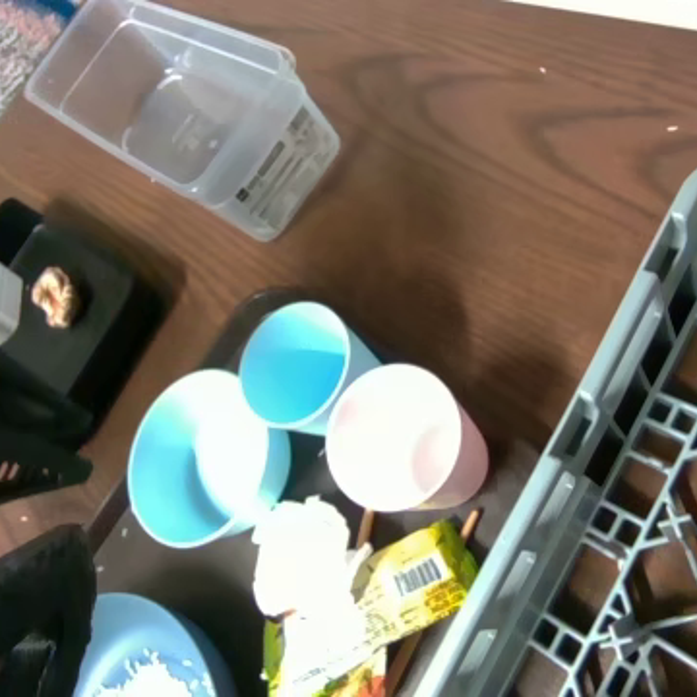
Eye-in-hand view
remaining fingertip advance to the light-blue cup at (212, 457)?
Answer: 12.5 inches from the fingertips.
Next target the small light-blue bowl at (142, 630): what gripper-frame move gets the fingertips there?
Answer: It's 7.5 inches left, 11.4 inches down and 9.5 inches forward.
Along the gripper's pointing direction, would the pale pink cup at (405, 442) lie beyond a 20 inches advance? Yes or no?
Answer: No
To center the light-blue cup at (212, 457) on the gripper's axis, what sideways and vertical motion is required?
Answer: The alignment correction needed for the light-blue cup at (212, 457) in the tool frame is 6.0 inches left and 7.8 inches down.
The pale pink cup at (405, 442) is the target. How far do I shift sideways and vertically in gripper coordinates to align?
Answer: To line the gripper up with the pale pink cup at (405, 442) in its own frame, it should move 0.3 inches left and 5.3 inches down.
